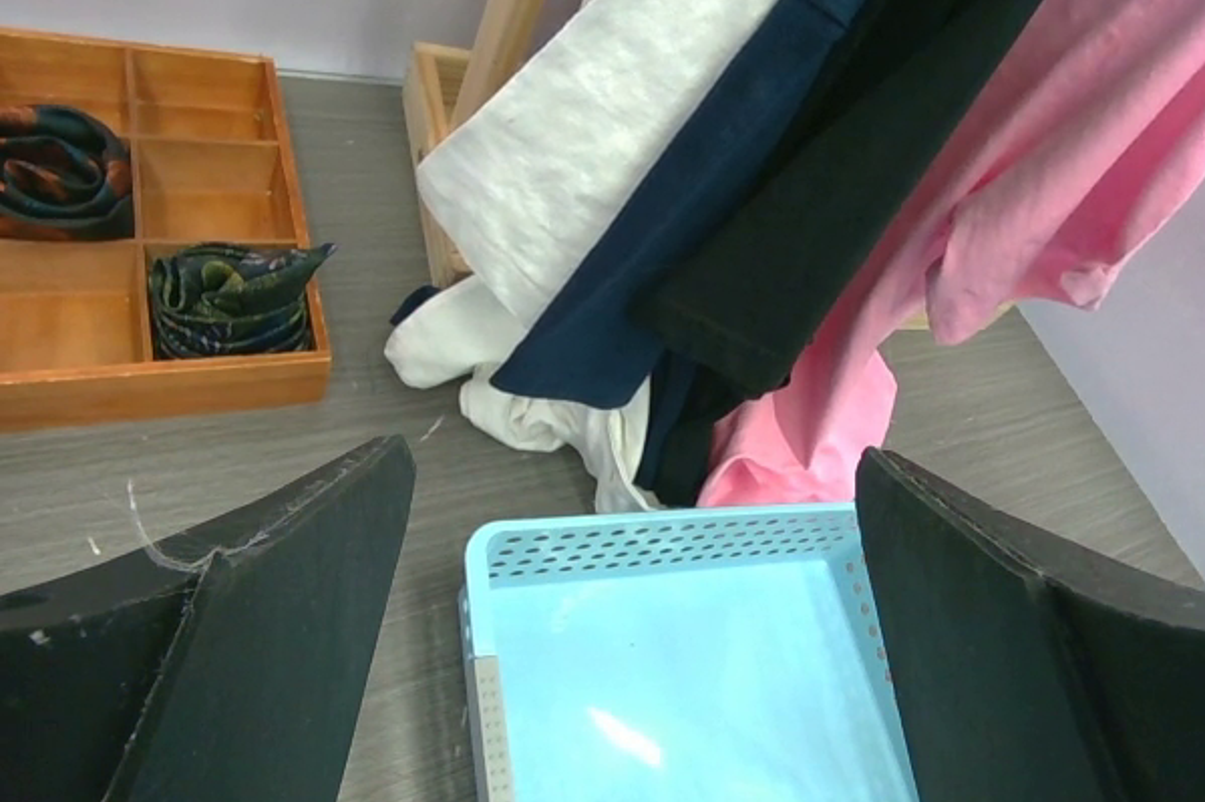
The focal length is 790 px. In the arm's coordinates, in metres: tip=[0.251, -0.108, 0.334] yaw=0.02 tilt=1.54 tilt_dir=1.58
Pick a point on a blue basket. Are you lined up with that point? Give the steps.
Blue basket: at (676, 674)
Spot straight below the gripper: (386, 768)
Offset right in the image ≈ 0.159 m
Offset up in the image ≈ 0.064 m
Image right, in the arm's axes = (cos(yaw), sin(yaw)) = (cos(0.02), sin(0.02)) = (1.000, 0.020)
Image up, in the arm's axes = (-sin(yaw), cos(yaw)) = (-0.020, 1.000)
Move = offset right * image right + offset up * image up = 0.159 * (1.000, 0.020) + 0.064 * (-0.020, 1.000) = (0.158, 0.067) m
Target = tip + move = (0.251, -0.108) + (0.158, 0.067) = (0.409, -0.041) m
Length of the move = sqrt(0.158^2 + 0.067^2) = 0.172 m
Lined up (within 0.02 m)? 0.172 >= 0.02, so no
